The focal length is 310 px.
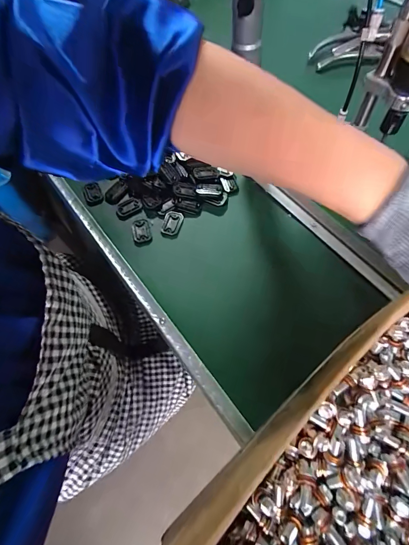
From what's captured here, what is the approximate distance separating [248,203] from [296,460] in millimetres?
354

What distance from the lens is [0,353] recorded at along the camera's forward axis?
0.213 m

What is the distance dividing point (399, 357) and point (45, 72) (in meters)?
0.384

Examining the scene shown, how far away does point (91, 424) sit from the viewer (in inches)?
15.71

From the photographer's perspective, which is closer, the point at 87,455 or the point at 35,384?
the point at 35,384

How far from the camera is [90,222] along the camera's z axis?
19.05 inches

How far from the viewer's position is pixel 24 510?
0.691 feet

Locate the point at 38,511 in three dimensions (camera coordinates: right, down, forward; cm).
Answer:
(-11.5, 16.6, 21.9)

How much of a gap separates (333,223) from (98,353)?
1.262 ft

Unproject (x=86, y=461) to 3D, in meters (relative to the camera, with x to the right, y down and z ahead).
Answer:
(-0.162, 0.259, 0.431)

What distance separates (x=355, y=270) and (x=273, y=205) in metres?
0.156

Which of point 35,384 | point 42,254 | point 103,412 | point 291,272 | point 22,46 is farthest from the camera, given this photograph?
point 291,272

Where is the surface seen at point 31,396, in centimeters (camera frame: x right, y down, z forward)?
(-12.3, 8.7, 22.1)

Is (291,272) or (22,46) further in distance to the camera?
(291,272)

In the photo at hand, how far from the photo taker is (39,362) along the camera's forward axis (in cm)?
22.9

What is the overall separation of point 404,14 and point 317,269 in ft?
0.965

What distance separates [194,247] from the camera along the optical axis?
1.634 ft

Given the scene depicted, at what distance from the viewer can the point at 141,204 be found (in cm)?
49.9

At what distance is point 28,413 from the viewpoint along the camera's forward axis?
21.9cm

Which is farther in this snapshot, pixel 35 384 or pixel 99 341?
pixel 99 341

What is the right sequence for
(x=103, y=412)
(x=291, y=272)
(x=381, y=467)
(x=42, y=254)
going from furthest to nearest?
(x=291, y=272) → (x=103, y=412) → (x=381, y=467) → (x=42, y=254)

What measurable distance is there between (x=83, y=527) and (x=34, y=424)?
0.945m

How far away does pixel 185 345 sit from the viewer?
397 mm
